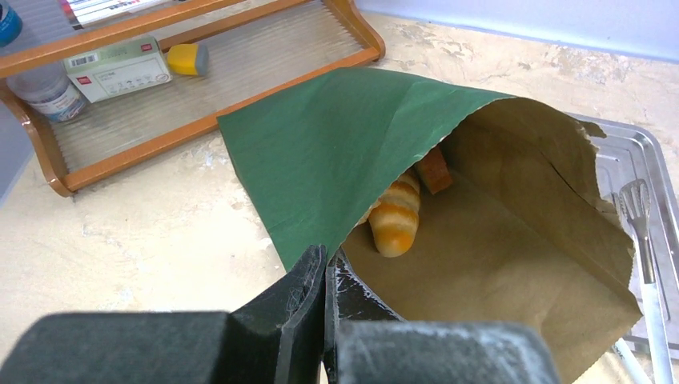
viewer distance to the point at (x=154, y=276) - 39.9cm
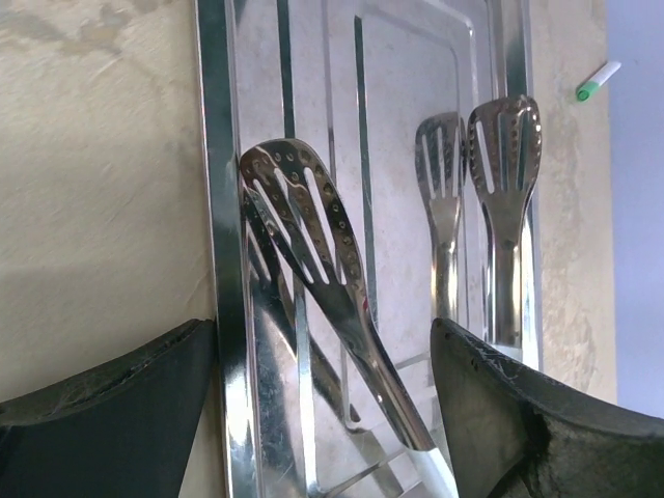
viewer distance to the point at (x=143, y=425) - 9.7cm
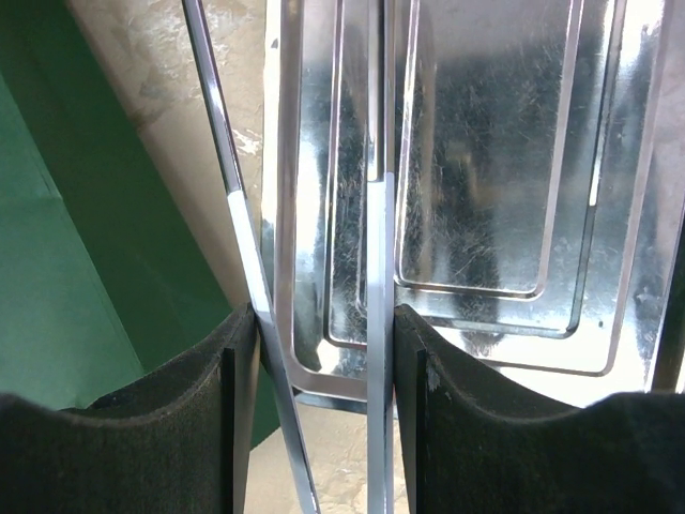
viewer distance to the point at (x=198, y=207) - 31.2cm
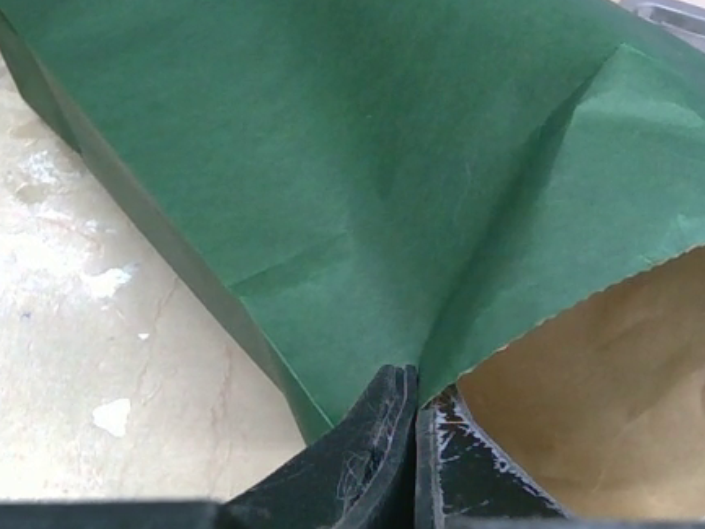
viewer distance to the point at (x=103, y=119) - 29.1cm
